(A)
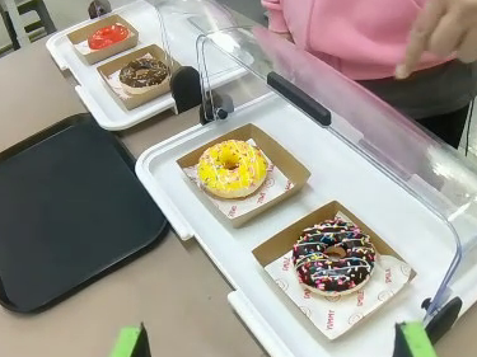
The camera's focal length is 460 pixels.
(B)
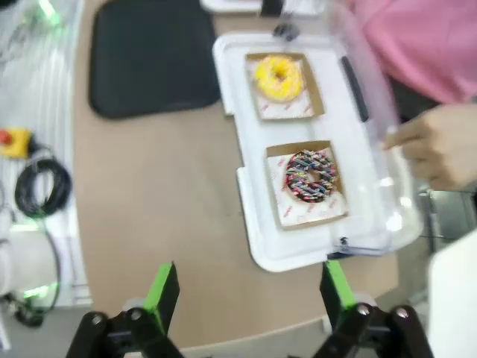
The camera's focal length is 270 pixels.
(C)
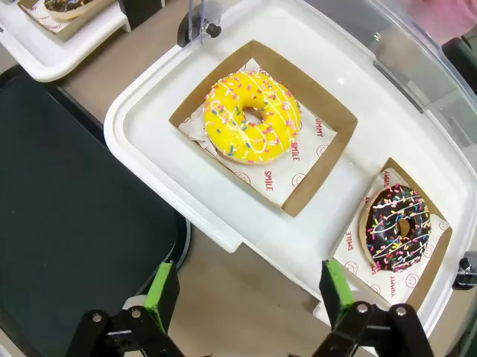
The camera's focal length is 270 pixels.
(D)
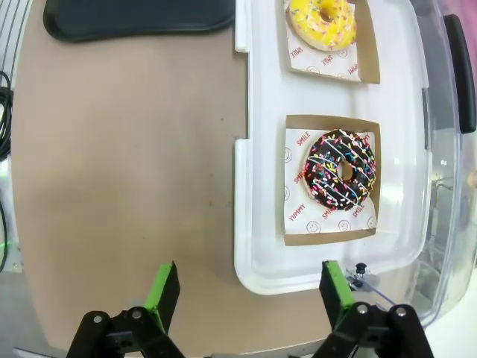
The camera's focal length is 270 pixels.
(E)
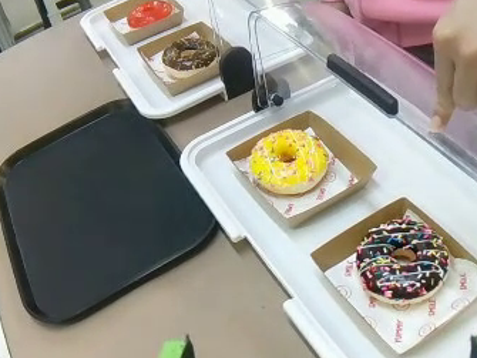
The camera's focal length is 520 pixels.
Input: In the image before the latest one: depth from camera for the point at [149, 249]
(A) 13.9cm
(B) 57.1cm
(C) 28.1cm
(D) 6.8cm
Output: (C) 28.1cm
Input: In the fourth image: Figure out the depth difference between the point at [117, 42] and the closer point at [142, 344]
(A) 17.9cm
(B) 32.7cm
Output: (A) 17.9cm
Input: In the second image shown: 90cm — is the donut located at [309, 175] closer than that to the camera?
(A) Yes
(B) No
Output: (A) Yes
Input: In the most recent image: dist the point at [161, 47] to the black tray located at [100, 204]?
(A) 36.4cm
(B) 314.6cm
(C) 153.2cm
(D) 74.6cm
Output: (A) 36.4cm
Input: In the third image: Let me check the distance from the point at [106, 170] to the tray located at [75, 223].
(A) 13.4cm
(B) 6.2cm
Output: (B) 6.2cm
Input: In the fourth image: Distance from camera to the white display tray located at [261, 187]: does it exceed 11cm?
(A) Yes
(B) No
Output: (A) Yes
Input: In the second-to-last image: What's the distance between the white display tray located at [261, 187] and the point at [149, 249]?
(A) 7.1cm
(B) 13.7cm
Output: (B) 13.7cm
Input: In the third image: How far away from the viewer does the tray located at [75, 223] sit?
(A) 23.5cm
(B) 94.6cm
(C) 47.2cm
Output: (A) 23.5cm
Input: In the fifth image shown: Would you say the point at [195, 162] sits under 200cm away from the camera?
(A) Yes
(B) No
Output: (A) Yes
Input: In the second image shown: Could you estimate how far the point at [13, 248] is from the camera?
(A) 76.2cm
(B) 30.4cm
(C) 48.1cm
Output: (C) 48.1cm
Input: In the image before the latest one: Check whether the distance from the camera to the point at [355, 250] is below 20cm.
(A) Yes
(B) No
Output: (B) No
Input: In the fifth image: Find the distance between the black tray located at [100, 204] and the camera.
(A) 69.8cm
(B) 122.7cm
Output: (A) 69.8cm
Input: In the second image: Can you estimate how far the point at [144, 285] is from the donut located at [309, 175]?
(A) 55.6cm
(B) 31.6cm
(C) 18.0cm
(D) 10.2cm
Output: (B) 31.6cm
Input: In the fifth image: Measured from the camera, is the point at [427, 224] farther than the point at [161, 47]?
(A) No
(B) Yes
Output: (A) No
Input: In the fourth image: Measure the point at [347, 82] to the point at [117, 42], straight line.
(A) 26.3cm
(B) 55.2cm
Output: (A) 26.3cm
